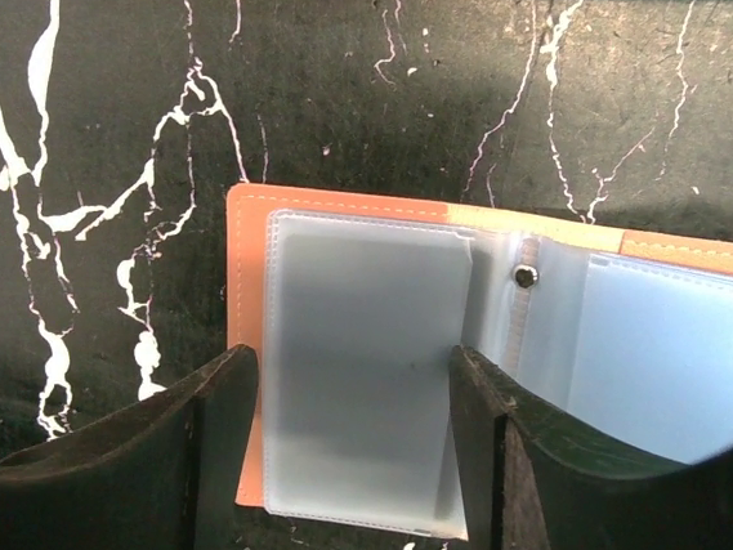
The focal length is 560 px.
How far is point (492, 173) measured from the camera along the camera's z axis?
0.462ft

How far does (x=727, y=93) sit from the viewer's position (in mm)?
126

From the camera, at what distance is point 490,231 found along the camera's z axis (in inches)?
5.62

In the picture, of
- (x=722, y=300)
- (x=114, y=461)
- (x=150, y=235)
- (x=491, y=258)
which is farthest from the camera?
(x=150, y=235)

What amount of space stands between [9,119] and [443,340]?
0.453 ft

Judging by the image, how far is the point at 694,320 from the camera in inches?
4.86

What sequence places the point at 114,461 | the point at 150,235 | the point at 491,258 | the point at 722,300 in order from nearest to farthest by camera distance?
the point at 114,461 < the point at 722,300 < the point at 491,258 < the point at 150,235

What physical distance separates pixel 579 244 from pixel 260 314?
87 millimetres

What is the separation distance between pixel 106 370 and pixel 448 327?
0.11m

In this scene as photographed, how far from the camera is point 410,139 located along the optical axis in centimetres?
14.2

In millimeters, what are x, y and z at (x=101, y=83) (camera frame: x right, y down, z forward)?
(-72, -52, 153)

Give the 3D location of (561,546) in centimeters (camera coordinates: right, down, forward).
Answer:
(2.2, 3.0, 6.1)

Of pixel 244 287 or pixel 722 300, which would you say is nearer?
pixel 722 300

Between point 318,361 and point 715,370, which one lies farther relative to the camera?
point 318,361

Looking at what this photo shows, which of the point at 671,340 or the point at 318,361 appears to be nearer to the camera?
the point at 671,340

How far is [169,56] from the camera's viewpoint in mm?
148

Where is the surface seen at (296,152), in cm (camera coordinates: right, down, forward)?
(-1.8, -3.2, 14.9)

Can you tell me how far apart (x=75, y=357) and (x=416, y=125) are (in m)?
0.13

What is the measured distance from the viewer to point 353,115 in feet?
0.47

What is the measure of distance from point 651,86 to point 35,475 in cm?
13.9

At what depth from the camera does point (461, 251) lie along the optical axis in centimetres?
14.0

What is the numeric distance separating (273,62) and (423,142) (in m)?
0.04

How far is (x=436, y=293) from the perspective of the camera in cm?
14.4
